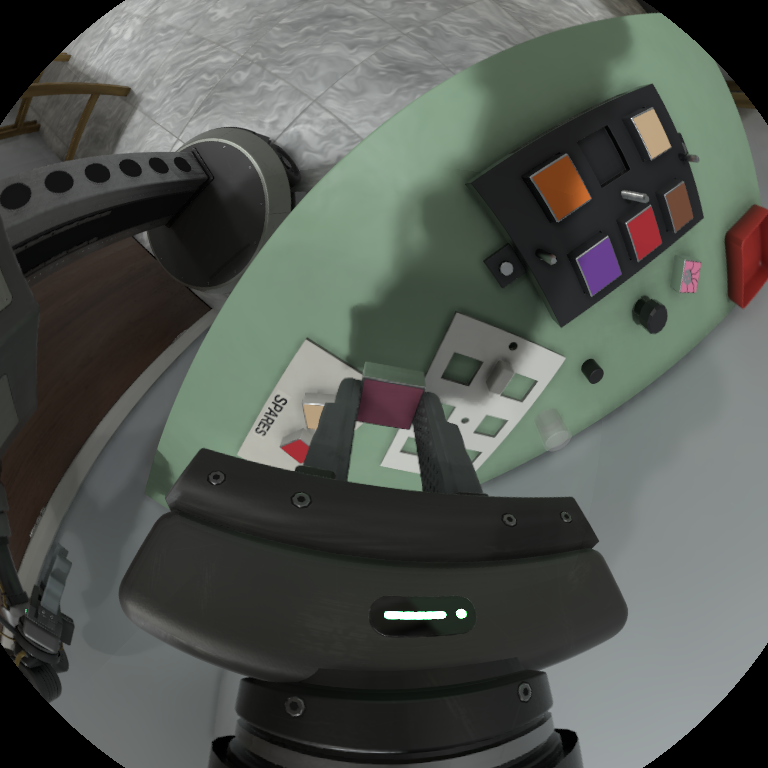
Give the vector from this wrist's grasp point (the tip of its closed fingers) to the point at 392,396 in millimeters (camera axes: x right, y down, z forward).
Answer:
(2, -3, -11)

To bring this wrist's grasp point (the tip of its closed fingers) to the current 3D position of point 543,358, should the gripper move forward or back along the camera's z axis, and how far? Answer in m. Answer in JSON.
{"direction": "forward", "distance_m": 0.049}

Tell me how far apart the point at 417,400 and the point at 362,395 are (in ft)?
0.093

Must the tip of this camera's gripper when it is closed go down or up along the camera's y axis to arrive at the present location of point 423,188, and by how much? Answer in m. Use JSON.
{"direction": "up", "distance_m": 0.126}

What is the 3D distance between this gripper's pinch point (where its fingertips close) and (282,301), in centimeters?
10.8

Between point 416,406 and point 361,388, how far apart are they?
0.030 meters

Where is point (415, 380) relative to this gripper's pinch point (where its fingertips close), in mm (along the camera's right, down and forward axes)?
(14, -11, -12)

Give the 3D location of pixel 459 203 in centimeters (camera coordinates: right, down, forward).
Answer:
(4.6, -11.0, 14.1)

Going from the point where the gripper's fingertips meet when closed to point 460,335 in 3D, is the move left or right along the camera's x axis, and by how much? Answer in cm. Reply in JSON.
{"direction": "right", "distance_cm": 5.3}

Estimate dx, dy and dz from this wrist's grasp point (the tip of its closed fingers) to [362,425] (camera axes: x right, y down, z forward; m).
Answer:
(-0.022, 0.030, 0.110)

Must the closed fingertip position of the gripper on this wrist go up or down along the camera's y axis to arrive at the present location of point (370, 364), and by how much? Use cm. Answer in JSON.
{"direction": "up", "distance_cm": 1.9}

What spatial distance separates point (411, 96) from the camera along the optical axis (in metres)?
0.537

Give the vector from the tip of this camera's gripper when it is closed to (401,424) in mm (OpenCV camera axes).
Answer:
(8, 13, 1)

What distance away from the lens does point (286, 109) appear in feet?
1.828

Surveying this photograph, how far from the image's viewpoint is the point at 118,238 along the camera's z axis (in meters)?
0.392

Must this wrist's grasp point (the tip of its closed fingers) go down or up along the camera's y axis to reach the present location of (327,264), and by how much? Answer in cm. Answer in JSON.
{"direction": "up", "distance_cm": 8.8}

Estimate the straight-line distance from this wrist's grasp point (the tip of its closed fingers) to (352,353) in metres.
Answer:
0.074

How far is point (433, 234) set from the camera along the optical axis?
0.155 m

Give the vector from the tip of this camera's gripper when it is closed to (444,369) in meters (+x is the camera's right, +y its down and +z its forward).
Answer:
(0.045, -0.021, 0.061)

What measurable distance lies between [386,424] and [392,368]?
0.032m
